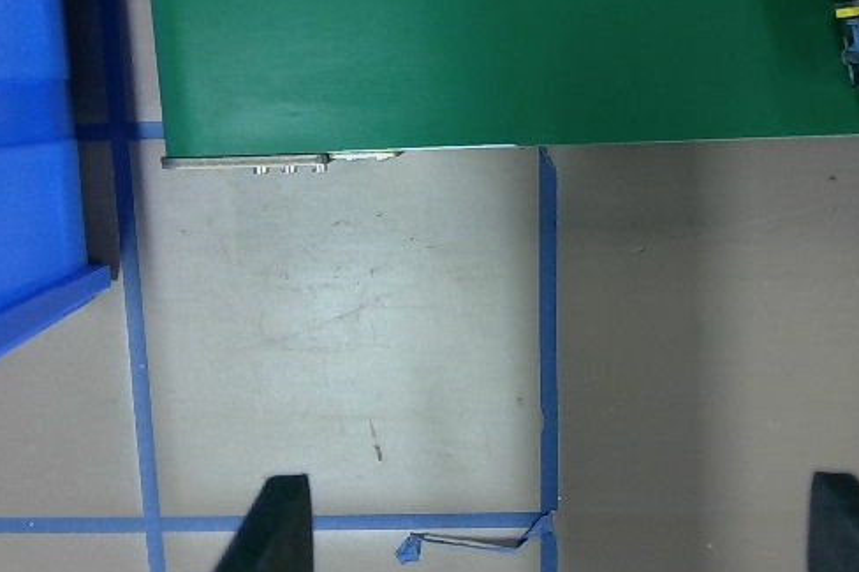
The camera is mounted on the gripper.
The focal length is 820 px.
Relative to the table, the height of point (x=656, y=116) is 3 inches.
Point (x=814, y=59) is 3 inches above the table.
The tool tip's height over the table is 12 inches.
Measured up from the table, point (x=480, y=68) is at 3 inches.
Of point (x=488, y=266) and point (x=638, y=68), point (x=488, y=266) is lower.
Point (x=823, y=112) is 3 inches above the table.
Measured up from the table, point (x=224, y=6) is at 3 inches.
